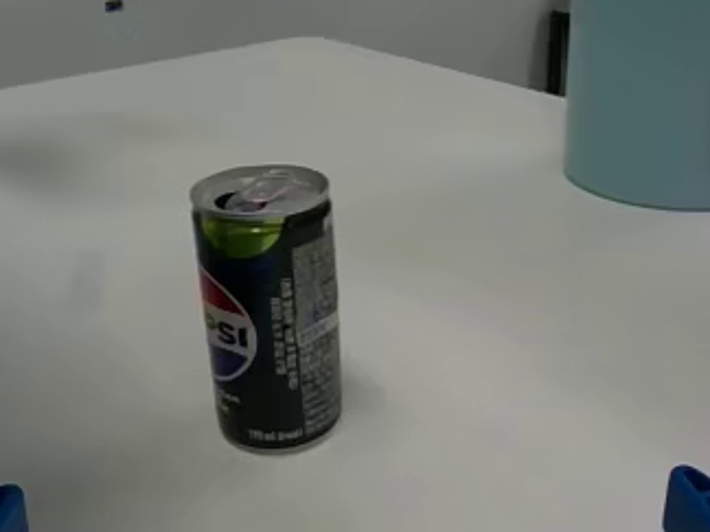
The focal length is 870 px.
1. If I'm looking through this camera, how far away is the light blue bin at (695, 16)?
0.498 m
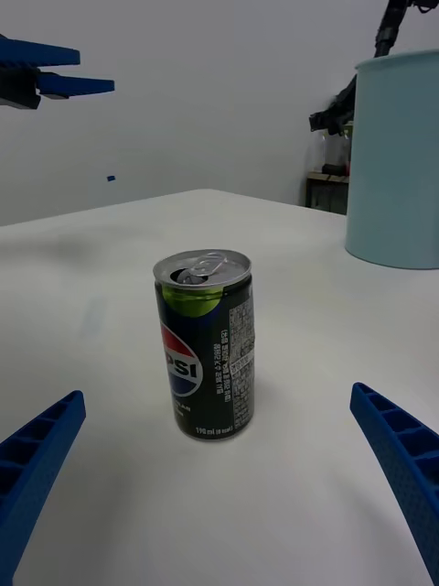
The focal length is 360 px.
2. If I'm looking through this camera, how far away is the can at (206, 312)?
0.172 m
